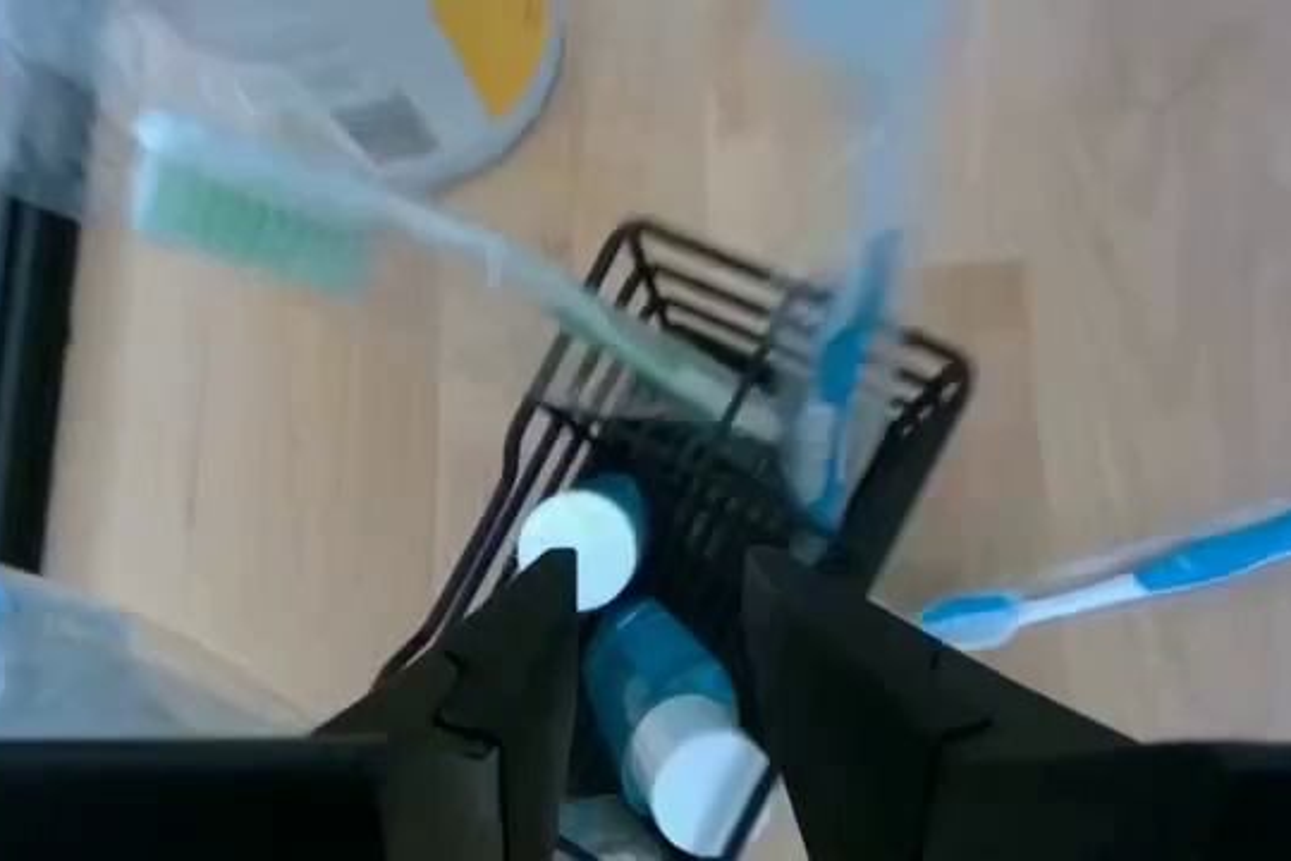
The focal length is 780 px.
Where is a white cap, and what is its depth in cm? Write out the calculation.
Location: (699, 764)
Edges: (650, 810), (742, 734)
Size in the image = sqrt((742 - 650)^2 + (810 - 734)^2) = 119 px
True size: about 2.1 cm
Depth = focal length * true size / size in the image = 780 * 2.1 / 119 = 13.8 cm
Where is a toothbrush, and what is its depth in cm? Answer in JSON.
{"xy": [974, 620], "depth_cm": 20.8}
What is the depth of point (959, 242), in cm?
23.7
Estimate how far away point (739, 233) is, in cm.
25.2
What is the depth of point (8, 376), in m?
0.286
